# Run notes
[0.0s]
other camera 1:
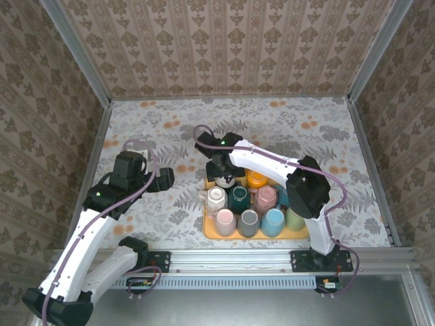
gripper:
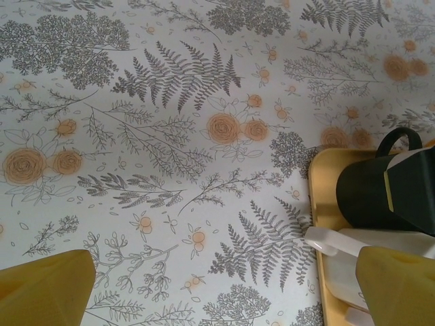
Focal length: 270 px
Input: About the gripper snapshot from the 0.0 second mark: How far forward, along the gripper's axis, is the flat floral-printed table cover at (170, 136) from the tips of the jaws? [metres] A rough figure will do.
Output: roughly 0.22 meters
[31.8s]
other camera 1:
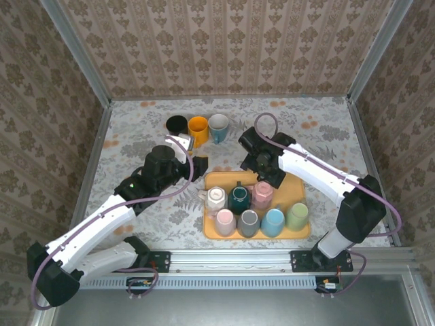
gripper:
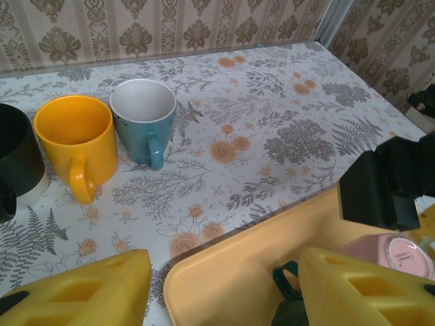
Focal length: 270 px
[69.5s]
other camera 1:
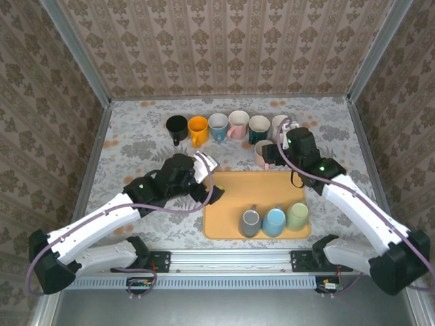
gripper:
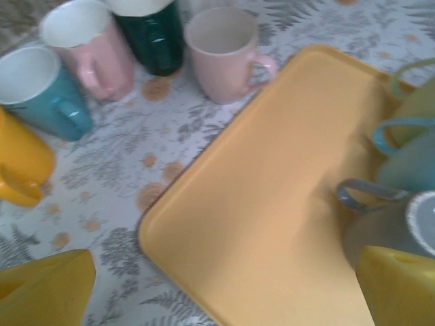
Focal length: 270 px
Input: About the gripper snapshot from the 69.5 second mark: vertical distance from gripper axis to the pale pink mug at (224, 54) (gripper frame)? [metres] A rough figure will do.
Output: 0.05 meters up
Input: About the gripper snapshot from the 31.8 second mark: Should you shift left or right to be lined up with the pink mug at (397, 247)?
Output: right
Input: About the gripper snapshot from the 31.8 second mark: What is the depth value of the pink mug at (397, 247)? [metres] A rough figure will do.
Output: roughly 0.26 meters
